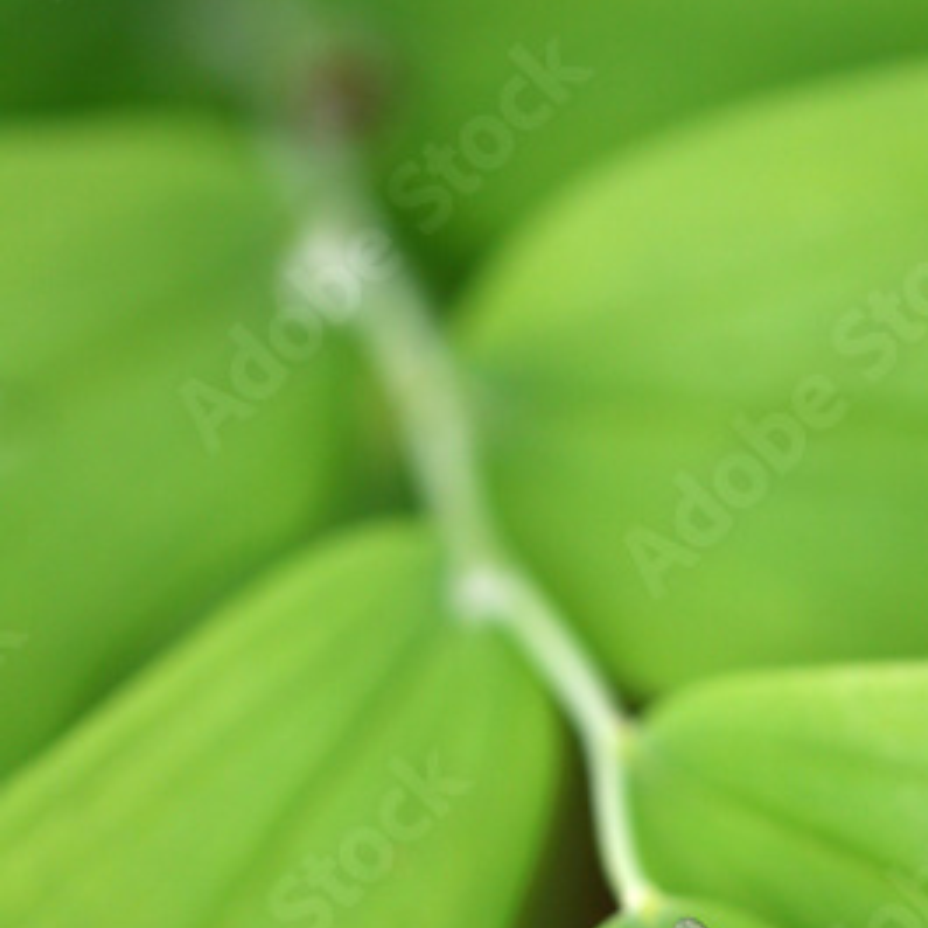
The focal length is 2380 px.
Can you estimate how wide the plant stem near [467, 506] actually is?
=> 0.2 cm
